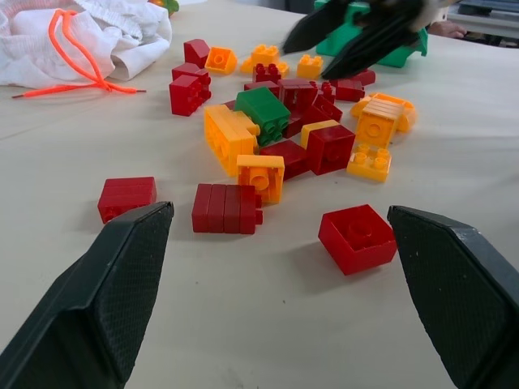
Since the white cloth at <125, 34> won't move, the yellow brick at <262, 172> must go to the left in the image to meet it.
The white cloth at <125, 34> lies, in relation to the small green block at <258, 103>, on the left side of it in the image.
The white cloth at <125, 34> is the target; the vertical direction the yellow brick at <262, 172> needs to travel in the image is up.
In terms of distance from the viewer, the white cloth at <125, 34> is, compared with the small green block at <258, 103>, farther.
